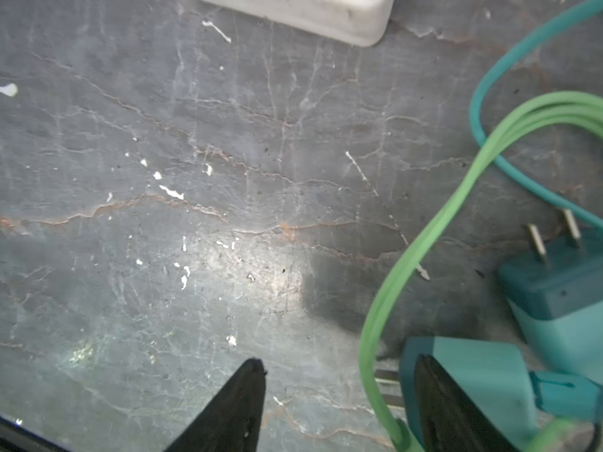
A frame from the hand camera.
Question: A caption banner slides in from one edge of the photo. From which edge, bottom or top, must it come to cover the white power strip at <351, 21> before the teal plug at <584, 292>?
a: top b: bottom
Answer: a

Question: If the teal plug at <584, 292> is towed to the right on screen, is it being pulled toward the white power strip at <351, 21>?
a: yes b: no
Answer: b

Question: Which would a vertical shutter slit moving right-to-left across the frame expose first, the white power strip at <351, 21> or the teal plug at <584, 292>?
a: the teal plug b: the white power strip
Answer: a

